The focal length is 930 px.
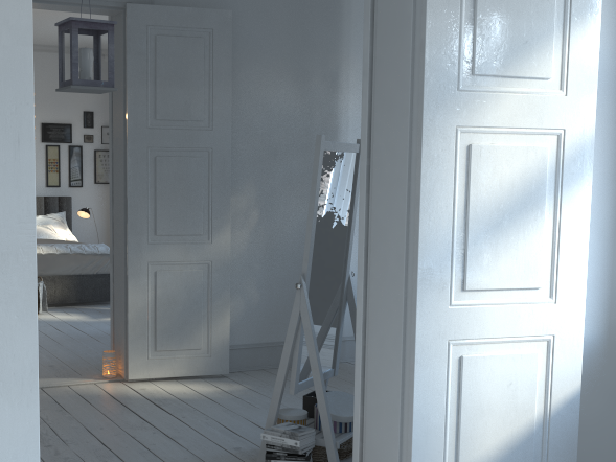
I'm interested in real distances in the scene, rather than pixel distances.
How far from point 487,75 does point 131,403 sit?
3.05m

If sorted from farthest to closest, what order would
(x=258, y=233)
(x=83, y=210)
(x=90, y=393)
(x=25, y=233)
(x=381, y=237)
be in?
(x=83, y=210) → (x=258, y=233) → (x=90, y=393) → (x=381, y=237) → (x=25, y=233)

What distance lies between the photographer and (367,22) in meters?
3.37

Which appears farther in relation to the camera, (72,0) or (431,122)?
(72,0)

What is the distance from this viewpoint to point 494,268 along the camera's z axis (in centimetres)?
321

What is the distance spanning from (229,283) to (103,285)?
361cm

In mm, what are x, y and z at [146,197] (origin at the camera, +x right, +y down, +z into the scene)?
(-1006, -212, 5764)

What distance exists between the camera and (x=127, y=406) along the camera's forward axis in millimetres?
5207

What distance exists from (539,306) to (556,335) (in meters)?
0.13

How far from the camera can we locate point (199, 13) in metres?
5.82

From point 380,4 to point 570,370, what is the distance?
1457mm

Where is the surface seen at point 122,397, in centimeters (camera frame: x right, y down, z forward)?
(-110, 99, 540)

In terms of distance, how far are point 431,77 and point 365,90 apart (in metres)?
0.35

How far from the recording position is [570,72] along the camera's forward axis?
327 cm

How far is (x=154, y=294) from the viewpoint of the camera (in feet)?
19.1

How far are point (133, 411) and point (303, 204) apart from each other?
2.02 metres

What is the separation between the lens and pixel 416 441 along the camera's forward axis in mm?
3152

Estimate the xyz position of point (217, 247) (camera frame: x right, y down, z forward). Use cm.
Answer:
(-59, 10, 594)

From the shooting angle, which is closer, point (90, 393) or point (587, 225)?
point (587, 225)

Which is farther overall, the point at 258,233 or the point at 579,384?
the point at 258,233

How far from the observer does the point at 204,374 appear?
596 centimetres

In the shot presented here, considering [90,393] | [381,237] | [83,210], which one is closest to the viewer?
[381,237]

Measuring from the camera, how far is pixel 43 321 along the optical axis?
815 cm
